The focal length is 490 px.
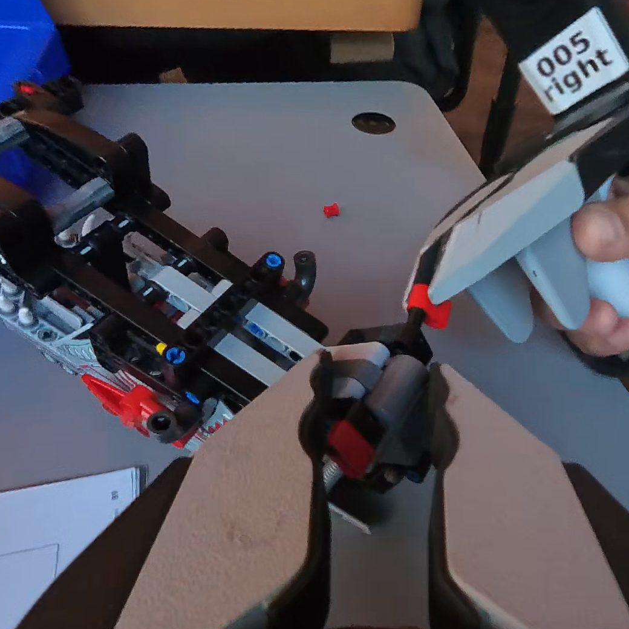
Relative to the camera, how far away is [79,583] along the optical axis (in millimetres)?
70

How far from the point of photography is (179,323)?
0.16 metres

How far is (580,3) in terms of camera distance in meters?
0.22

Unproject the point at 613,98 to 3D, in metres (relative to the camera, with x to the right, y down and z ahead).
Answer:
(0.121, -0.084, 0.200)

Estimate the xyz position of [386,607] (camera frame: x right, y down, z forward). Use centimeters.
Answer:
(2.6, 10.7, 15.8)

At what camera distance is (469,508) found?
0.248 ft

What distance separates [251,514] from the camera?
79mm

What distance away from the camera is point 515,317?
199mm

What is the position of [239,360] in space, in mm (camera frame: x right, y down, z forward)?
(-22, 16, 156)

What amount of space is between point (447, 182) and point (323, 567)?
13.25 inches

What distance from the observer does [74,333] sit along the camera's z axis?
0.549 ft

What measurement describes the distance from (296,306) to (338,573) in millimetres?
99

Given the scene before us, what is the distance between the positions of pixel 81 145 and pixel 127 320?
0.06 m

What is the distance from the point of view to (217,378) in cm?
15.0

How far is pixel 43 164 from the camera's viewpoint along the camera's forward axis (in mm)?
189
